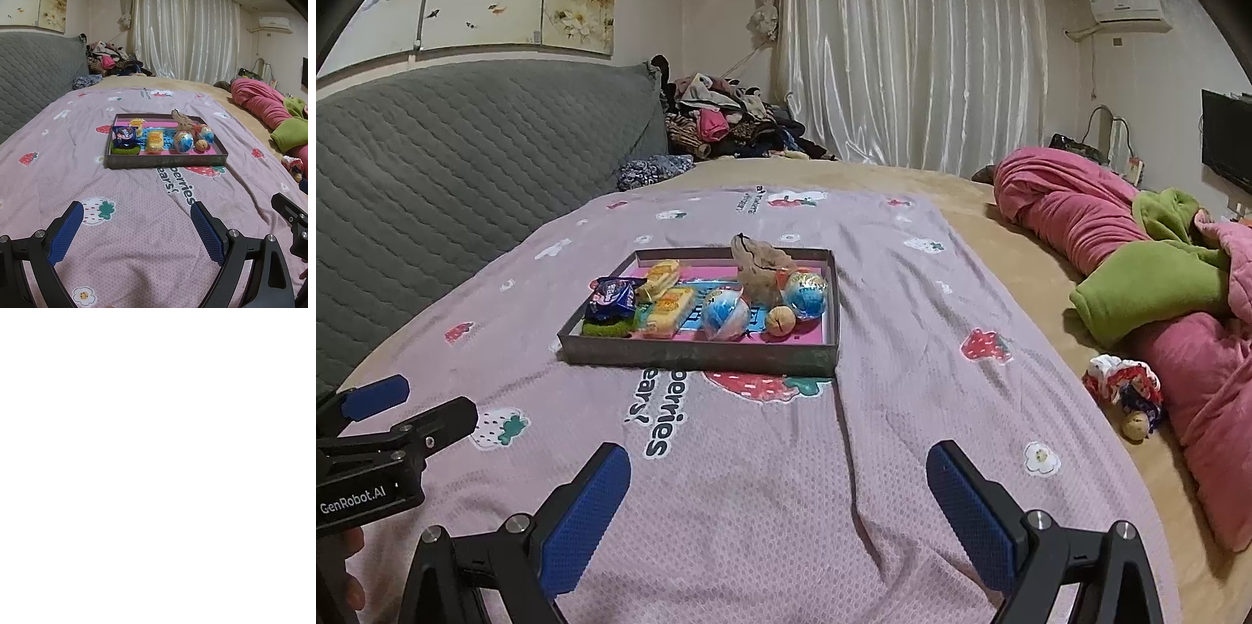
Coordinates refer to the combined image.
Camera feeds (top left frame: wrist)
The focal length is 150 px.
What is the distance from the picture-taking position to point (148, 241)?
0.608ft

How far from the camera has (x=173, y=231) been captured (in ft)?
0.663

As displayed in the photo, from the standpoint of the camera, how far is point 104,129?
0.447 metres

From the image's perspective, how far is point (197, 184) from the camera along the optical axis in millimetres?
291

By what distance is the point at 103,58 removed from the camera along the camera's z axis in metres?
1.465

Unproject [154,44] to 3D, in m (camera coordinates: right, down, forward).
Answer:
(0.068, -1.884, 1.993)

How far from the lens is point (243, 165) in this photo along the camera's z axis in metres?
0.354

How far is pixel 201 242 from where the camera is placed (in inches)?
7.24

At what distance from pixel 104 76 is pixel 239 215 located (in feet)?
6.203

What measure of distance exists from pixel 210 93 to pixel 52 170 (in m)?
1.212

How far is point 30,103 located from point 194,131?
80.2 centimetres

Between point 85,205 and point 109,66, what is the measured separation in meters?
1.736

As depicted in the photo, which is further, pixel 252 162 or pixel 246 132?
pixel 246 132

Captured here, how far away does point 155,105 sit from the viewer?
0.630m

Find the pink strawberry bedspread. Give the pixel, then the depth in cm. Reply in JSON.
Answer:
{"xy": [22, 189], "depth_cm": 20.9}

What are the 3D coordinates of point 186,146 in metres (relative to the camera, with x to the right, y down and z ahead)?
(0.077, -0.018, 0.343)

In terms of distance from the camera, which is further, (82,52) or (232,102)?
(82,52)

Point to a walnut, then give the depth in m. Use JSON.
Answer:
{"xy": [201, 145], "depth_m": 0.379}

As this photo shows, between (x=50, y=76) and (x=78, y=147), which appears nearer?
(x=78, y=147)
